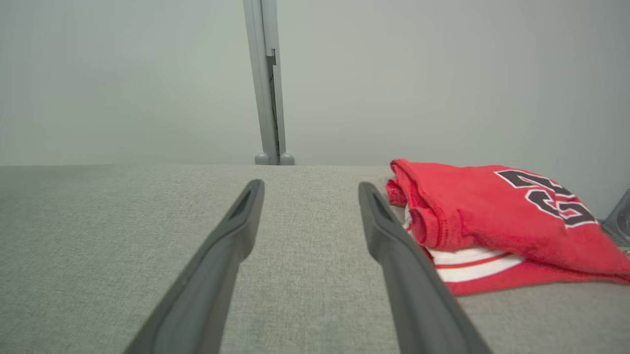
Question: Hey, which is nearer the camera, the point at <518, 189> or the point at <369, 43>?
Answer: the point at <518, 189>

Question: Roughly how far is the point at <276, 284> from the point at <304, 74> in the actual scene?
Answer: roughly 0.480 meters

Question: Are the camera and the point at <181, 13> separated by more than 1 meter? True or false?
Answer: false

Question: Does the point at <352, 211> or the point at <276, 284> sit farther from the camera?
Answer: the point at <352, 211>

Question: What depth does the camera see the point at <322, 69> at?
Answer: roughly 0.539 meters

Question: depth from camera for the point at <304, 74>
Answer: roughly 0.547 meters

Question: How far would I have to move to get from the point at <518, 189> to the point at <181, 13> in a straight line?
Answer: roughly 0.661 meters

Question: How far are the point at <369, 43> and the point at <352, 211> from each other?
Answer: roughly 0.410 meters

